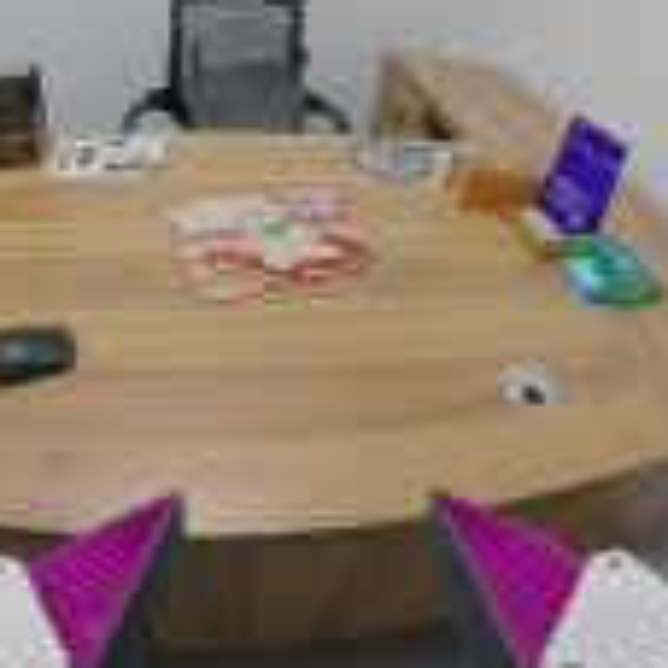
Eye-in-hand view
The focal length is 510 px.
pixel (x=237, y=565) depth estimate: 45.7 centimeters
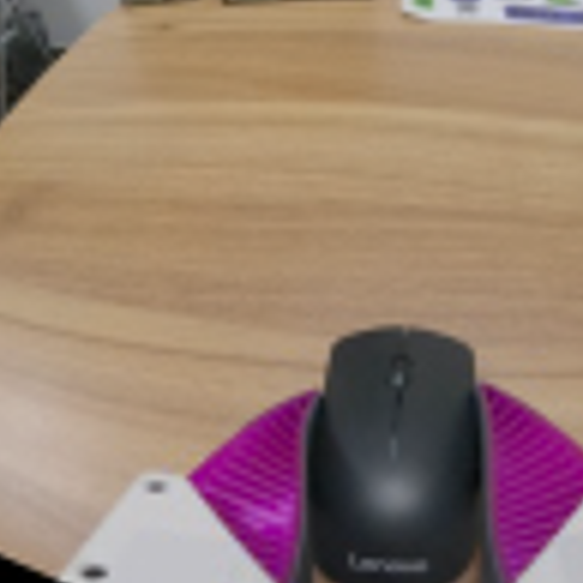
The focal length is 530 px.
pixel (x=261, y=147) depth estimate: 31.3 centimeters
